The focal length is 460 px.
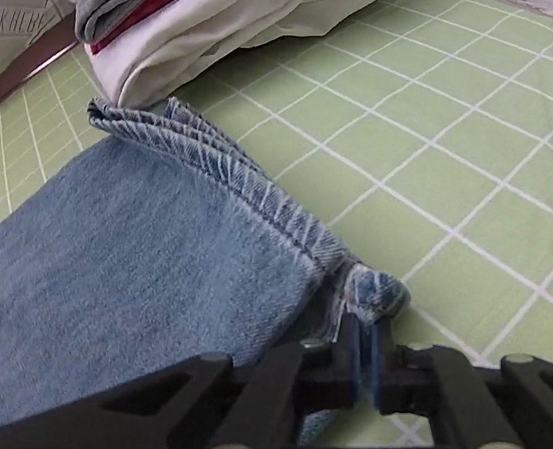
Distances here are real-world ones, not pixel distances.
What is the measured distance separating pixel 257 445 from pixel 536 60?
0.28 metres

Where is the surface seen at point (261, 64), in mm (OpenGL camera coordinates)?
(-14, 117, -326)

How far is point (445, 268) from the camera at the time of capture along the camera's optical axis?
0.588ft

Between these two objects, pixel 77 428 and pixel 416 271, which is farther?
pixel 416 271

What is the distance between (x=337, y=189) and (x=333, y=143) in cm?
3.5

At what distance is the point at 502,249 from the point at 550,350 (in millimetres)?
50

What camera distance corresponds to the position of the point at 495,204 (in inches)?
7.48

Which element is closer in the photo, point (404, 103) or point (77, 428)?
point (77, 428)

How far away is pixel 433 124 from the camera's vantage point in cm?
23.5

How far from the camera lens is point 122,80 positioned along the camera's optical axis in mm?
267

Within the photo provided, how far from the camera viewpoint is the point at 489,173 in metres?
0.20

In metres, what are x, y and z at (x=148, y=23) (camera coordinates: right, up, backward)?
(-0.087, 0.126, -0.270)

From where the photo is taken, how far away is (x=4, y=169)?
0.37 metres

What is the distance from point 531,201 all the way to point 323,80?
0.521 feet

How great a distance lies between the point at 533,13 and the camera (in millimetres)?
281

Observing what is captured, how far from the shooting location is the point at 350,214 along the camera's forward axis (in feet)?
0.70

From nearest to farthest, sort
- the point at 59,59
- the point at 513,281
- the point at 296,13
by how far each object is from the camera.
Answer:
the point at 513,281, the point at 296,13, the point at 59,59

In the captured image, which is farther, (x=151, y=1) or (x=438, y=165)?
(x=151, y=1)

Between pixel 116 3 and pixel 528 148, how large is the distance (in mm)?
258

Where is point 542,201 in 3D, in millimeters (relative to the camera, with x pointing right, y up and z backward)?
(119, 10, -183)

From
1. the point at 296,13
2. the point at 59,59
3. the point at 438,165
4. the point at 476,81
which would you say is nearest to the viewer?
the point at 438,165

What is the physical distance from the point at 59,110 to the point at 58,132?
47mm

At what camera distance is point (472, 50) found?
270mm
